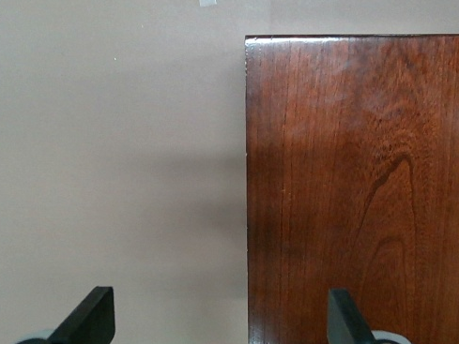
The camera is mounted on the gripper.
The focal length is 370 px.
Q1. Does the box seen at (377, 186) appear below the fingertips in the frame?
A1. no

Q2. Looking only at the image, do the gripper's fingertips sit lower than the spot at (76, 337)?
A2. no

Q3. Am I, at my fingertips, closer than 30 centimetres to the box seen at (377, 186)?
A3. yes

